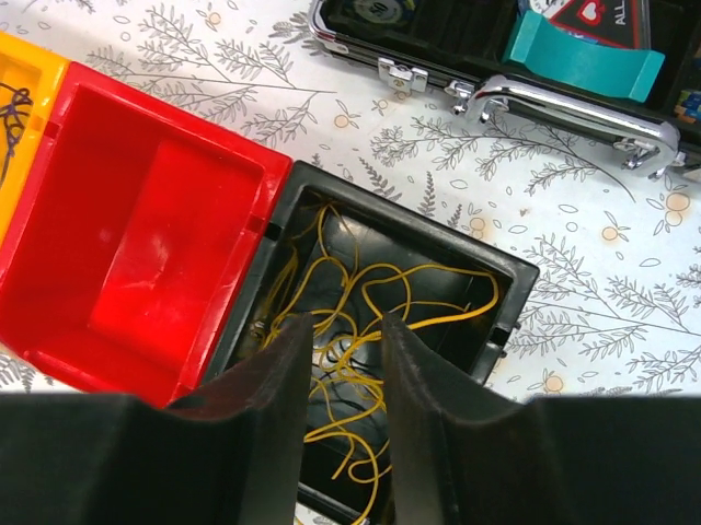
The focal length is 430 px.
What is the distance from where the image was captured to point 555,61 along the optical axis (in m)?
0.224

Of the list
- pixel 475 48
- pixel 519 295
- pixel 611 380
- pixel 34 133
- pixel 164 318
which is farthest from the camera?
pixel 164 318

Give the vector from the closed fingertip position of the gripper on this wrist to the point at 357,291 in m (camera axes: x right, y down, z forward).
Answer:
(0.006, -0.004, 0.120)

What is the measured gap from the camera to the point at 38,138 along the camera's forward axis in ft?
0.679

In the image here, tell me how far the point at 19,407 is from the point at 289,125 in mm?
260

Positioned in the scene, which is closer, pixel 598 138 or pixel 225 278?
pixel 225 278

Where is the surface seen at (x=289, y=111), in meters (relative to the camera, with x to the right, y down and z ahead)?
(-0.039, -0.099, 0.272)

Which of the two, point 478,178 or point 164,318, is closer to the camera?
point 478,178

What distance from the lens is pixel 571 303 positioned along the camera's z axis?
10.21 inches

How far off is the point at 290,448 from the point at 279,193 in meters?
0.131

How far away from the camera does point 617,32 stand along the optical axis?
0.232 m

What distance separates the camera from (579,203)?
257 mm

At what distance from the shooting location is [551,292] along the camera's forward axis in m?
0.260

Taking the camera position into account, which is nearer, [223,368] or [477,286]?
[223,368]

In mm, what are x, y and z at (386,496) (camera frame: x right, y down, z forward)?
(20, 130, 242)

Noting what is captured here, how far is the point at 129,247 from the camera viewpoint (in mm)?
285

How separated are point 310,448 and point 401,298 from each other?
107 millimetres

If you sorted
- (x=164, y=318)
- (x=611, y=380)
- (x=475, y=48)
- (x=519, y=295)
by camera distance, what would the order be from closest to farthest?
(x=519, y=295), (x=475, y=48), (x=611, y=380), (x=164, y=318)

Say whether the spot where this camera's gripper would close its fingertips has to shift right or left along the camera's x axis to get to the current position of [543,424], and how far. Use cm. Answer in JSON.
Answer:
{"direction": "right", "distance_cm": 1.6}

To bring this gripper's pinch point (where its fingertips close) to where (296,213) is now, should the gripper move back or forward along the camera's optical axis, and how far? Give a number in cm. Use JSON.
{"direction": "forward", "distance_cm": 4.8}

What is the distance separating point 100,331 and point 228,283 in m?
0.145

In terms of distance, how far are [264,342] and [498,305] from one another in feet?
0.439

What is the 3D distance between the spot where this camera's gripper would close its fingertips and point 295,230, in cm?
7.6

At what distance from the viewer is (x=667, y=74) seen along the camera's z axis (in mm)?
228

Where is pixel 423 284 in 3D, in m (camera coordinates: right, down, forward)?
(0.045, 0.011, 0.265)

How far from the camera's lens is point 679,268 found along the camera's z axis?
0.252 meters

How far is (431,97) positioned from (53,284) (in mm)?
248
